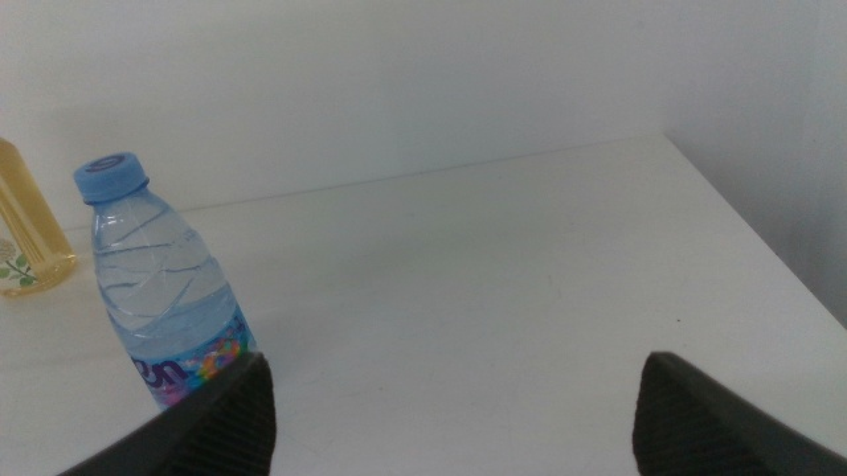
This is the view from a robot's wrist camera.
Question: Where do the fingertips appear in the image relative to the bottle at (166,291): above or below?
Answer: Below.

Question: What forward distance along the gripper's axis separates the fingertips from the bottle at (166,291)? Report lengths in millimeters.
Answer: About 189 millimeters.

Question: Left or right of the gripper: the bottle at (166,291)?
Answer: Left.

